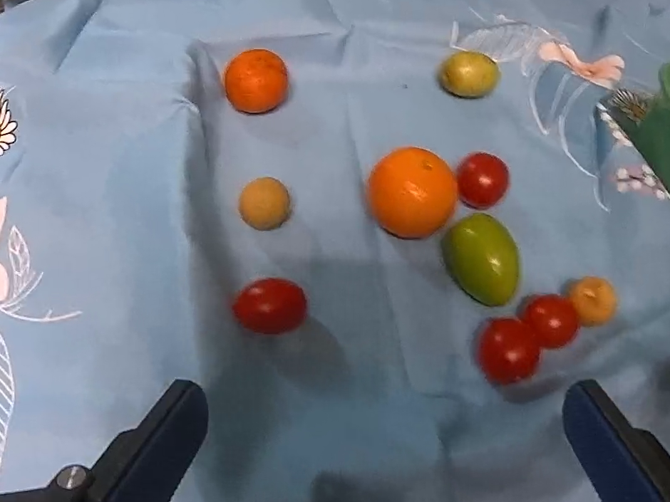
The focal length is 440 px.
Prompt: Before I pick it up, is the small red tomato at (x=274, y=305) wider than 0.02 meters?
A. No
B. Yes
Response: B. Yes

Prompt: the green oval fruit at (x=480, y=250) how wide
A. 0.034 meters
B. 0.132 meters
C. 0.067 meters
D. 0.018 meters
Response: A. 0.034 meters

